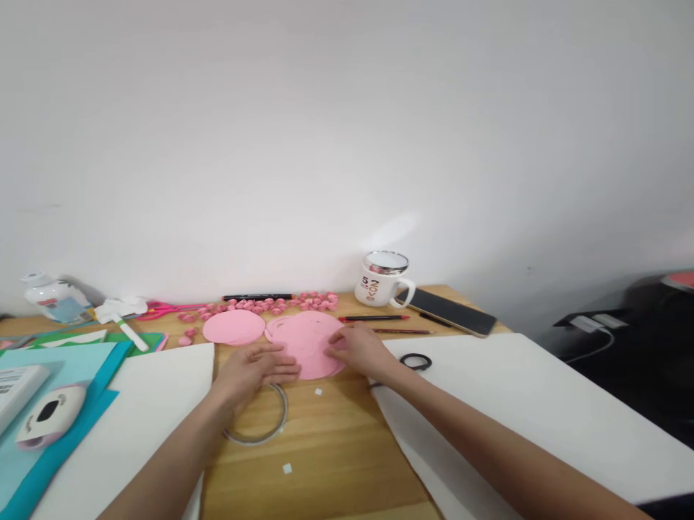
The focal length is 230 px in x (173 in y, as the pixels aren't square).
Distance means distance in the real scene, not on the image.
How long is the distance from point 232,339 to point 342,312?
0.216 metres

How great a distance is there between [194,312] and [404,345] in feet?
1.257

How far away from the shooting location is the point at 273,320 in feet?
1.344

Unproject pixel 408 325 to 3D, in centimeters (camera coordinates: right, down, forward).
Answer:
(10.4, 16.1, 46.2)

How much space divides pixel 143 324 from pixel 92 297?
0.124 meters

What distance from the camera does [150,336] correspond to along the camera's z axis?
320 millimetres

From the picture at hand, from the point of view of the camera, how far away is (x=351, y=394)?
31.6cm

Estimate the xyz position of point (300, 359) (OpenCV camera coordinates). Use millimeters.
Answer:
(-72, 206, 346)

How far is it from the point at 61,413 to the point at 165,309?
0.225 meters

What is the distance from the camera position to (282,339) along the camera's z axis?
37.3 centimetres

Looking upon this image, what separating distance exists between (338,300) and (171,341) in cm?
32.7

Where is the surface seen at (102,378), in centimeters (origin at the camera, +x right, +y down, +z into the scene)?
(-32.8, 21.7, 23.5)

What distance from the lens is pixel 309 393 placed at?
1.006ft

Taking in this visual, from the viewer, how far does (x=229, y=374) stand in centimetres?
23.2

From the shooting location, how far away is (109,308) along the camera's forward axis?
0.327 m

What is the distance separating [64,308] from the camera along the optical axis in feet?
0.899

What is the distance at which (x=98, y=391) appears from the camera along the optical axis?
0.222 metres

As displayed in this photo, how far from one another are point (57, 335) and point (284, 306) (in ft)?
1.310
